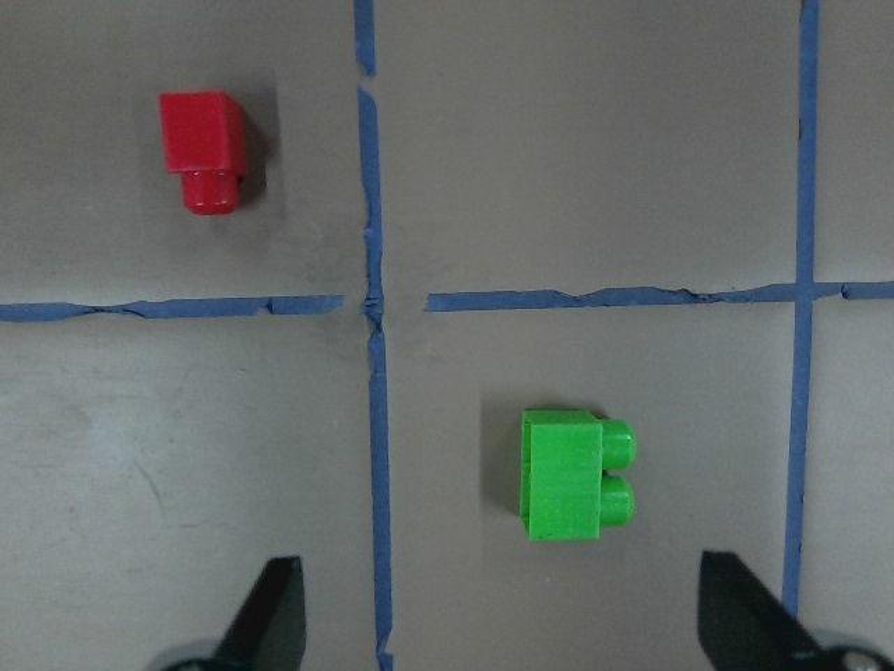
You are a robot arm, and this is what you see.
In the left-right direction, the red block seen at 203,129 is displaced from the claw by 13 centimeters to the left.
Along the tool axis, the red block seen at 203,129 sits beyond the tool tip by 17 centimeters.
Seen from the hand camera, aiming at the red block seen at 203,129 calls for a shift up.
